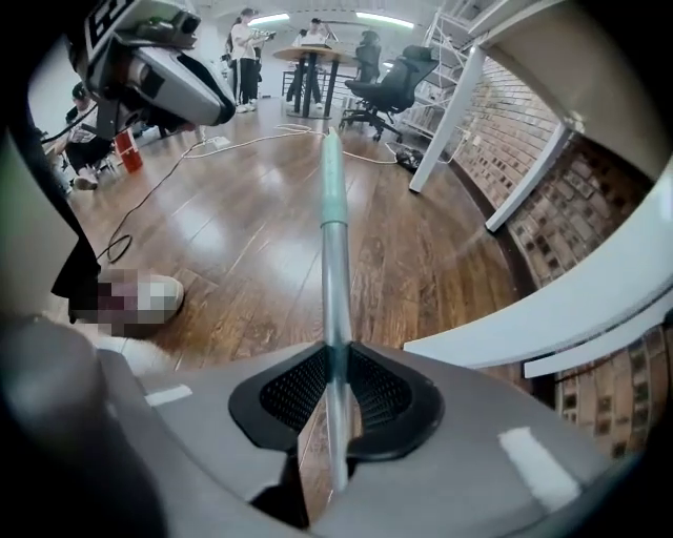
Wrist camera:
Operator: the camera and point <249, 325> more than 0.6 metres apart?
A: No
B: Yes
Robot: A
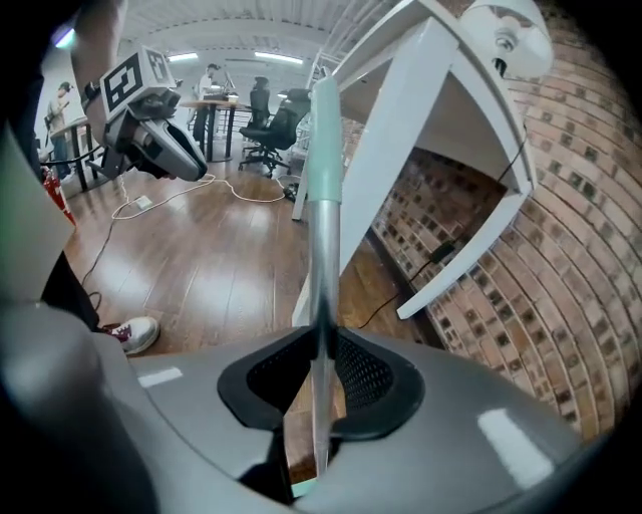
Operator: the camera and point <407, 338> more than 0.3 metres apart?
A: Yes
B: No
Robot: A
